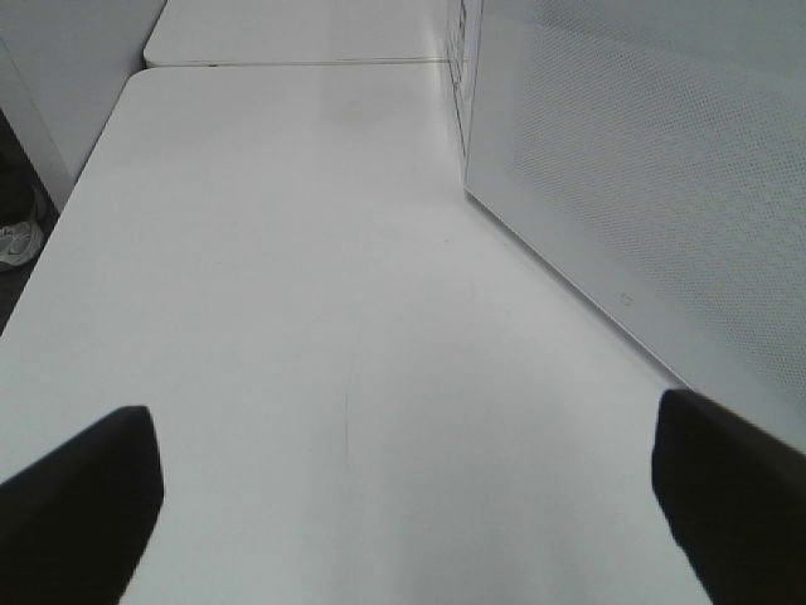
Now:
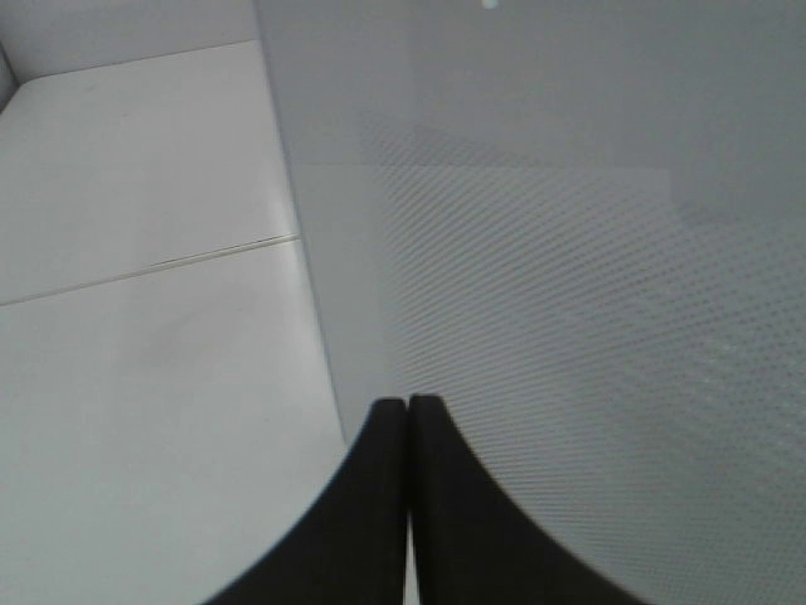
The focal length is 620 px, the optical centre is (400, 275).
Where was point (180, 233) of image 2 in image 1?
[356, 41]
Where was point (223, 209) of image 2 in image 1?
[388, 29]
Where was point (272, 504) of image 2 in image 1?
[413, 209]
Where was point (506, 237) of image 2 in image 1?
[594, 47]
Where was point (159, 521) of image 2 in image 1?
[347, 203]
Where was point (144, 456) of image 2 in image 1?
[337, 171]
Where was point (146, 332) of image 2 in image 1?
[335, 103]
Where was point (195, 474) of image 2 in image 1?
[368, 186]
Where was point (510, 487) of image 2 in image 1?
[560, 198]
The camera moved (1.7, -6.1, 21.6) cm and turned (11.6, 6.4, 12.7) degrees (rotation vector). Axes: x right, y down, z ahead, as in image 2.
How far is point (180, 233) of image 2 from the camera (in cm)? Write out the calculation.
Match in image 1: (356, 41)
Lens distortion: small
Corrected for the turn = (356, 41) rotated by (-11.6, -6.4, -12.7) degrees = (254, 194)
Shift in x = 254 - 180 = 74 px
Pixels from centre = 254 - 400 = -146 px
Depth = (focal length * move right - pixels from centre * move ahead) / shift = (620 * 1.7 - (-146) * 21.6) / 74 = (1054 - (-3153.6)) / 74 = 4207.6 / 74 = 56.9 cm
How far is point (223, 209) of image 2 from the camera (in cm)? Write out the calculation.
Match in image 1: (388, 29)
Lens distortion: small
Corrected for the turn = (388, 29) rotated by (-11.6, -6.4, -12.7) degrees = (283, 178)
Shift in x = 283 - 223 = 60 px
Pixels from centre = 283 - 400 = -117 px
Depth = (focal length * move right - pixels from centre * move ahead) / shift = (620 * 1.7 - (-117) * 21.6) / 60 = (1054 - (-2527.2)) / 60 = 3581.2 / 60 = 59.7 cm
